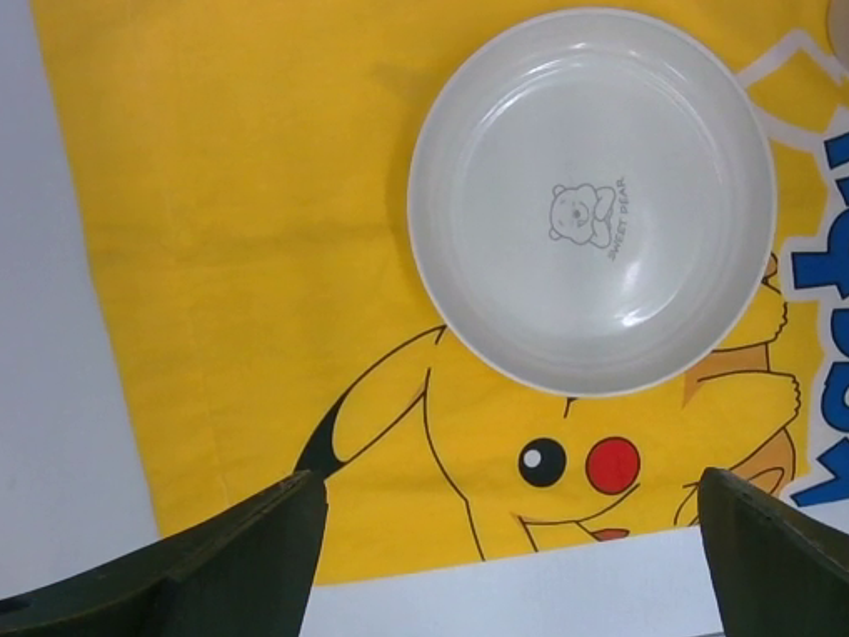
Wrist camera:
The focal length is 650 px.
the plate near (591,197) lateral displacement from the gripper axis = 4.4 cm to the right
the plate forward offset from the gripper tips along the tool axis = 24.0 cm
